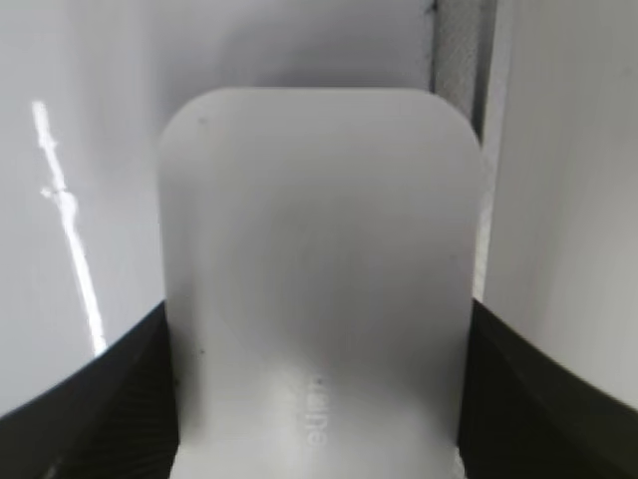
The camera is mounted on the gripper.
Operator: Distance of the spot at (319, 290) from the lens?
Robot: About 9.5 centimeters from the camera.
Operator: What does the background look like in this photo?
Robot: It is a pale, smooth surface with a bright streak of reflected light on the left.
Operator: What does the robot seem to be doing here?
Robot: Gripping or holding an object
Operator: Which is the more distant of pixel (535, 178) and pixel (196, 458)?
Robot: Pixel (535, 178).
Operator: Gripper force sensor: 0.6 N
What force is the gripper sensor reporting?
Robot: 0.6 N
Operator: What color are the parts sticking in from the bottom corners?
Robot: They are black.
